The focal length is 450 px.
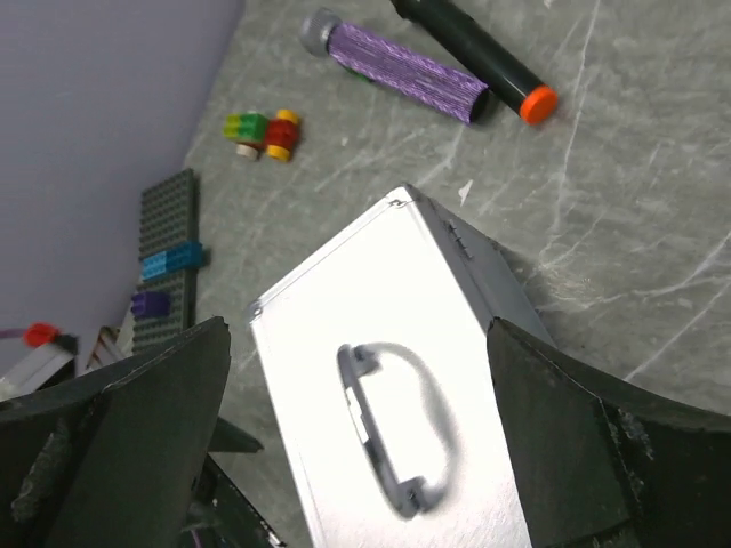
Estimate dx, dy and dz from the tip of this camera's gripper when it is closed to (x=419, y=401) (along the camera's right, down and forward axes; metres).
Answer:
(0.031, 0.053, 0.100)

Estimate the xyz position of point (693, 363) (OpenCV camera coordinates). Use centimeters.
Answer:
(22.2, 6.4, 30.9)

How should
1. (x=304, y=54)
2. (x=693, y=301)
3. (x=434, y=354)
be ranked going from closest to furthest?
(x=434, y=354) < (x=693, y=301) < (x=304, y=54)

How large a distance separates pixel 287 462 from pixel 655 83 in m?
0.505

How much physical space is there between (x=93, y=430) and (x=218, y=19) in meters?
0.817

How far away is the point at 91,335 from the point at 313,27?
633mm

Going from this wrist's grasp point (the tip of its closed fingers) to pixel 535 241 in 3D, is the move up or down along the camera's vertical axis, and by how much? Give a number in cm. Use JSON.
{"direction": "up", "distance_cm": 4.5}

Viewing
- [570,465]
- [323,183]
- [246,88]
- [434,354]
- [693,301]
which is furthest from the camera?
[246,88]

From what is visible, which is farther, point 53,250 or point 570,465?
point 53,250

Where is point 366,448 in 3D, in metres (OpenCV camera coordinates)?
(-0.004, 0.085, 0.215)

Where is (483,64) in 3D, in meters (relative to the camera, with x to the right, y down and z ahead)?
(0.101, -0.191, 0.410)

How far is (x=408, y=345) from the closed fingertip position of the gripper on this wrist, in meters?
0.114

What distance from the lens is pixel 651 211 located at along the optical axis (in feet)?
1.116

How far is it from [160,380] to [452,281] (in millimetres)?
176

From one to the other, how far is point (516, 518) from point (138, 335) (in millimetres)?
635

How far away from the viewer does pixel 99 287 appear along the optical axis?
0.751 m

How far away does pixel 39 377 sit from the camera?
0.303 meters

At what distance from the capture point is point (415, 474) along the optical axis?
0.242m

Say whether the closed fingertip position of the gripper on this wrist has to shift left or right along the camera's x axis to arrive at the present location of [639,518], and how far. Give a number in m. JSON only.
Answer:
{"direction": "right", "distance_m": 0.045}

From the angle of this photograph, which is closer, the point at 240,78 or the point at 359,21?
the point at 359,21

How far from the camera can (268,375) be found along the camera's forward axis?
0.314 meters

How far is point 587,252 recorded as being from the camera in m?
0.361

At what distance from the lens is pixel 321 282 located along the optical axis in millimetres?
302

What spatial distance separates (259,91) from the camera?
648 millimetres

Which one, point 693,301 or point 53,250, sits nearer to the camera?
point 693,301

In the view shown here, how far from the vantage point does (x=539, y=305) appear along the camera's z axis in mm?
375

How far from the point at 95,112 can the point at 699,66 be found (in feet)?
2.400
